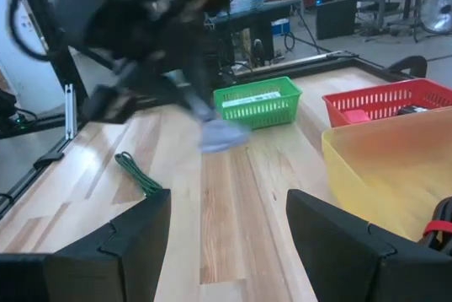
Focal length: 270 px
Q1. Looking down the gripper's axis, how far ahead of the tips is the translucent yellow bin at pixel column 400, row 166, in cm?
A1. approx. 21 centimeters

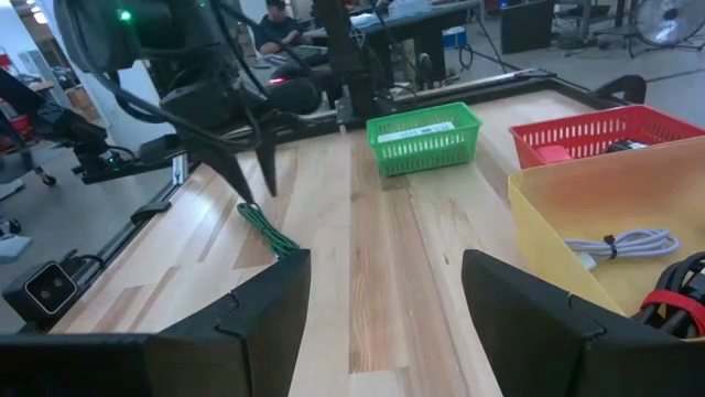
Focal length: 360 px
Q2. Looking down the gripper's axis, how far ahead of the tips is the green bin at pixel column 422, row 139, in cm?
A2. approx. 38 centimeters

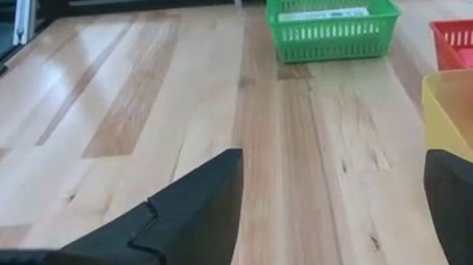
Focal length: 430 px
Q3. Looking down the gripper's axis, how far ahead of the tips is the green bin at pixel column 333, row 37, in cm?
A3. approx. 39 centimeters

